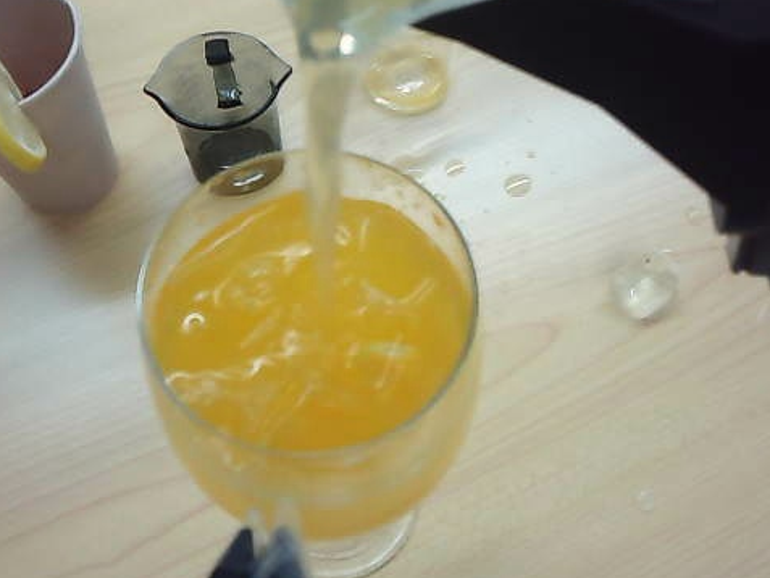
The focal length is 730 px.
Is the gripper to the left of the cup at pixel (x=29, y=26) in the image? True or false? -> false
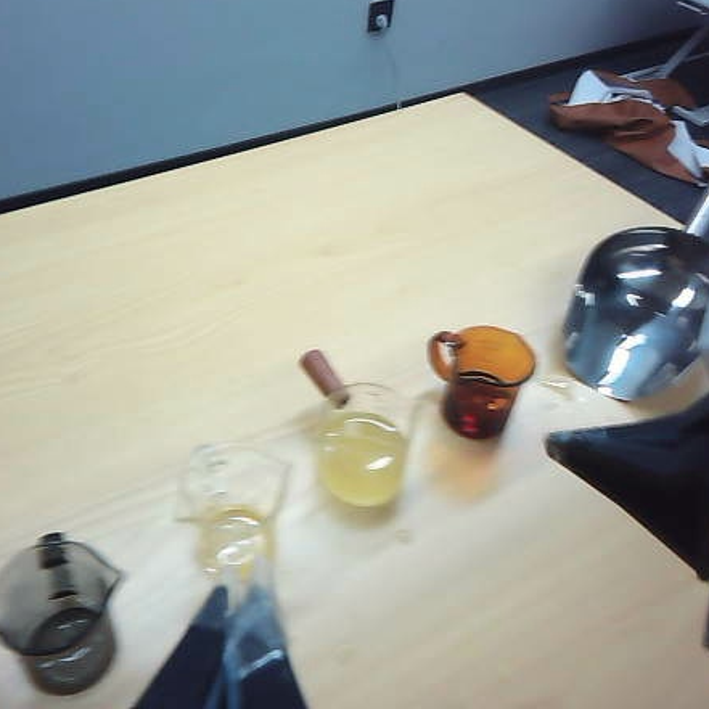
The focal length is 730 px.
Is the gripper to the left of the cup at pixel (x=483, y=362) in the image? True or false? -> true
